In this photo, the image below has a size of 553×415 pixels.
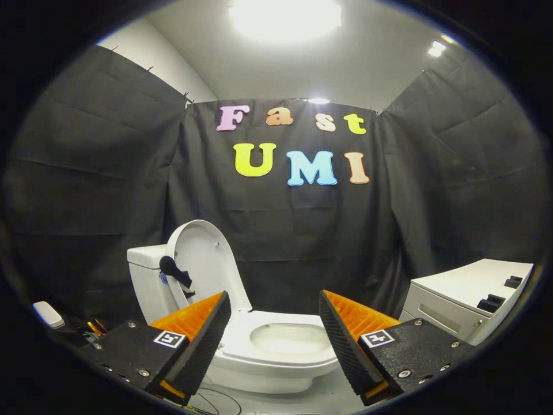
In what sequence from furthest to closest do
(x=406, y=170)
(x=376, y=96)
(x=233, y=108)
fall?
1. (x=376, y=96)
2. (x=233, y=108)
3. (x=406, y=170)

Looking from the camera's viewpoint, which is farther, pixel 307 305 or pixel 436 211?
pixel 307 305

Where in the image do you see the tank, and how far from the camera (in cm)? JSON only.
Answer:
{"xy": [147, 282], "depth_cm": 37.3}

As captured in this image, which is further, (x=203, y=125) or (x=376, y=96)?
(x=376, y=96)

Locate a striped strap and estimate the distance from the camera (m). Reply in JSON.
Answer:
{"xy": [176, 274], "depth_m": 0.362}

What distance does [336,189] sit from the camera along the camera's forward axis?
134.2 cm

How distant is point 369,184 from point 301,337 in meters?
1.289

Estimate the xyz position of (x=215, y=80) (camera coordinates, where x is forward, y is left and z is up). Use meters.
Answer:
(2.224, 0.971, 2.329)

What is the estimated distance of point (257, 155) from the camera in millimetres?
1420

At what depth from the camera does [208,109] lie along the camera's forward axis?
149.4 cm

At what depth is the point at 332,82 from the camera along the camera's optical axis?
205.8 cm

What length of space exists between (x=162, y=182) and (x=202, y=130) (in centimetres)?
61.4

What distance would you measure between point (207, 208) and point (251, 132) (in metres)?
0.810

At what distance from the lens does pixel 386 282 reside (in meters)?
1.077

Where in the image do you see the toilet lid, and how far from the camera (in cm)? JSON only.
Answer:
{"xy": [205, 259], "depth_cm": 56.7}

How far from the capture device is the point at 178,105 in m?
1.372

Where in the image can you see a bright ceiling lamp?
(286, 18)

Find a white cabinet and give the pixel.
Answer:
(467, 297)

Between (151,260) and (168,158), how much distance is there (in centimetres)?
122.1

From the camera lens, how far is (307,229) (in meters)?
1.261

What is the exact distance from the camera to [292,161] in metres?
1.409

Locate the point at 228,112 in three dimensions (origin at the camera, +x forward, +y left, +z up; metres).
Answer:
(1.535, 0.455, 1.029)
